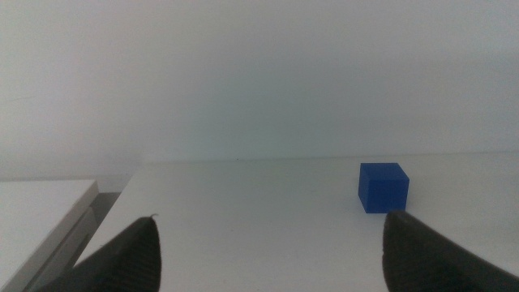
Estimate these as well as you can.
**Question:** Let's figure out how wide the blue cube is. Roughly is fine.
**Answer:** Something like 6 centimetres.

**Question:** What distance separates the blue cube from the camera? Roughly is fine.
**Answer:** 46 centimetres from the camera.

